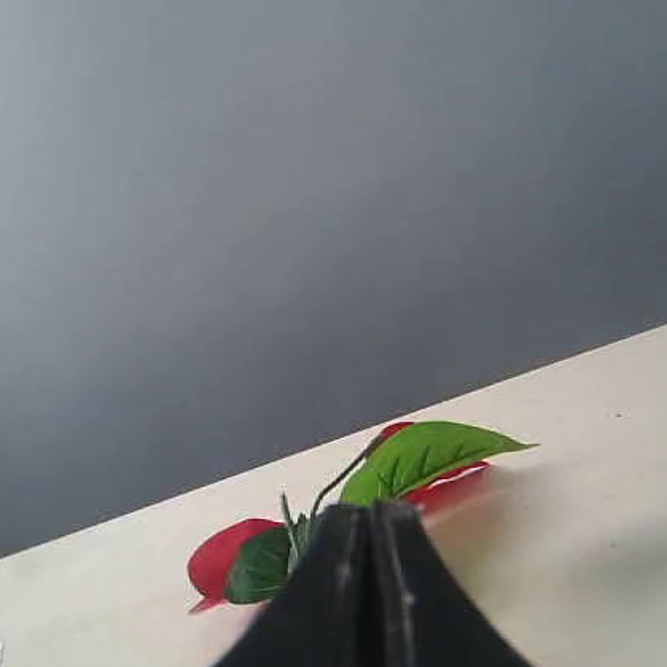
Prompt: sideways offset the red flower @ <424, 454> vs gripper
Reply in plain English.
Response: That's 0.033 metres right.

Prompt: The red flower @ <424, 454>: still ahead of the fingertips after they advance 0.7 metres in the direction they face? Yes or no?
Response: no

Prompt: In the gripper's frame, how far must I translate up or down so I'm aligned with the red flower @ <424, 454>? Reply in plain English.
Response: It's 0.140 metres down in the gripper's frame.

